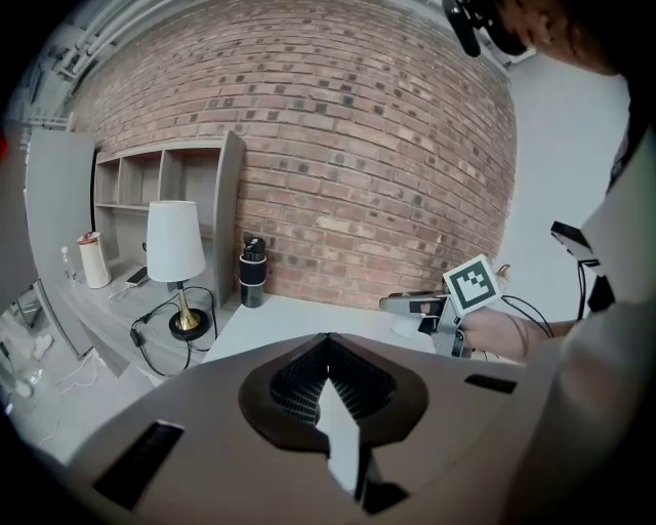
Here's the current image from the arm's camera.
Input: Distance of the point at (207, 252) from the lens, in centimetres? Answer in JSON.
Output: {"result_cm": 54.4}
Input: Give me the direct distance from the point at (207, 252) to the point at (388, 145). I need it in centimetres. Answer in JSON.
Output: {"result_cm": 82.2}
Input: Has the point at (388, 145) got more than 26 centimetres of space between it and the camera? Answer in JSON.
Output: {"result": true}
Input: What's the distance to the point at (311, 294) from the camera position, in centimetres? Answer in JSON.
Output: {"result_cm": 66.1}
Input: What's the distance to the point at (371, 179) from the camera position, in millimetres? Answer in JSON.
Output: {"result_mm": 517}
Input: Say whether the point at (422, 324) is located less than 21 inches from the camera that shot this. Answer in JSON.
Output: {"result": true}
